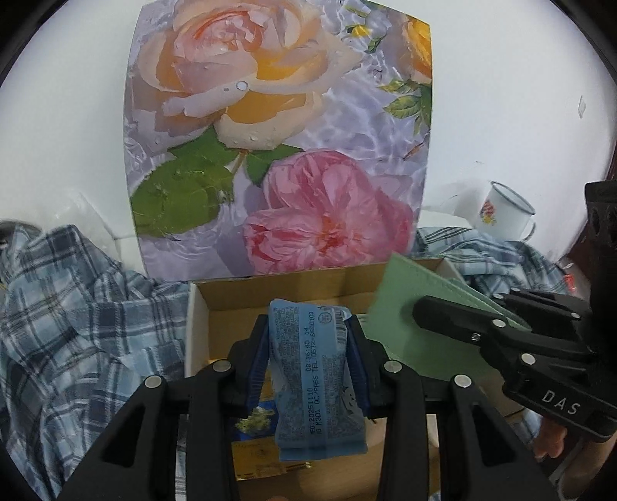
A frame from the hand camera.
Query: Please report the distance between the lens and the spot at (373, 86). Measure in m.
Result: Looks like 0.168 meters.
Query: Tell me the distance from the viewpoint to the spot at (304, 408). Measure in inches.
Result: I'd say 3.2 inches.
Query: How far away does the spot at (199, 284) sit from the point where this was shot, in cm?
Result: I'd estimate 15.9 centimeters.
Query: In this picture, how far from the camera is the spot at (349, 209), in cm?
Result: Its depth is about 22.2 centimeters.
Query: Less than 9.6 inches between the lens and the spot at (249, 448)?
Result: yes
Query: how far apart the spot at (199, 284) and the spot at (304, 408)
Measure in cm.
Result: About 11.7 centimeters apart.
